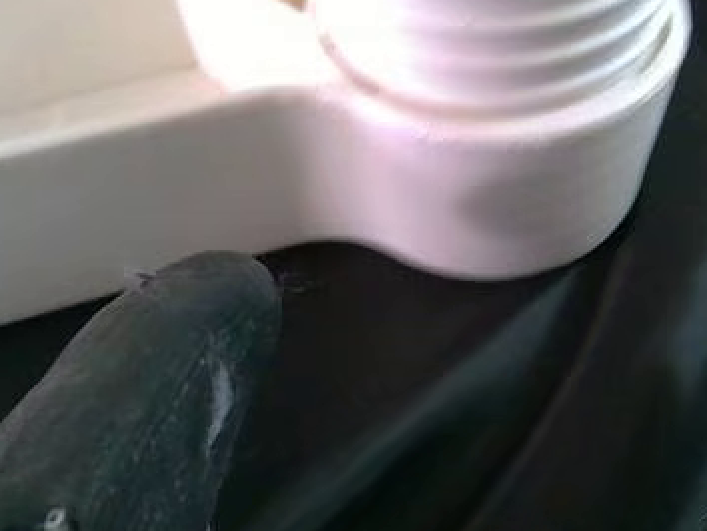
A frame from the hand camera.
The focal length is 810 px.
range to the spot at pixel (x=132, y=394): 6.9 centimetres
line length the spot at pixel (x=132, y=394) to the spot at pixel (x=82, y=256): 5.4 centimetres
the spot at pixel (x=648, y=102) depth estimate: 10.2 centimetres
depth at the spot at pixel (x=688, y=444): 10.8 centimetres
